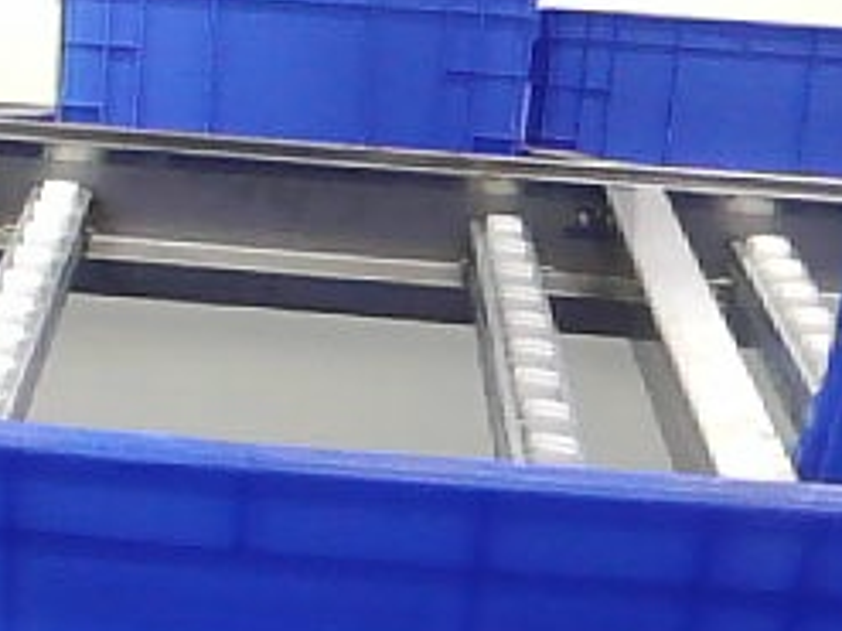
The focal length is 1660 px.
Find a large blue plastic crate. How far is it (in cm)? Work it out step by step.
Location: (206, 46)
Opposite edges: (64, 36), (526, 69)
Size in the image = sqrt((526 - 64)^2 + (69 - 36)^2) = 463 px
Physical size ≈ 39.4 cm
Depth = focal length * physical size / size in the image = 1660 * 39.4 / 463 = 141.3 cm
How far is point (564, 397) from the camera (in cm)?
86.2
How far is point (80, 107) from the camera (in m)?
1.445
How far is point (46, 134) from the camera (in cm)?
111.3
